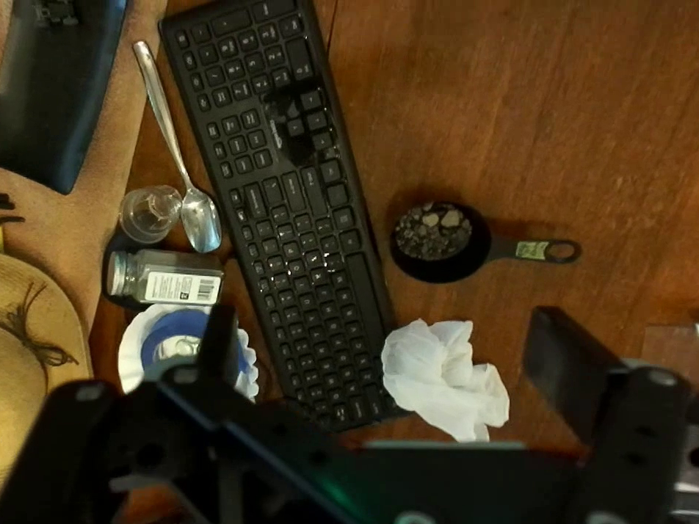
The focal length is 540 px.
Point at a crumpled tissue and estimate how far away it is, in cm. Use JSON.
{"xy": [447, 377], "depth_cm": 55.6}
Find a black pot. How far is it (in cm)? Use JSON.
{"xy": [473, 249], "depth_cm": 52.3}
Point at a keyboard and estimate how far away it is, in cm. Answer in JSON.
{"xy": [284, 213], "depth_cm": 52.7}
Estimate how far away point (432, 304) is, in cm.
56.0
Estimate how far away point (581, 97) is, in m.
0.479
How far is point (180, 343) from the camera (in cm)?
56.1
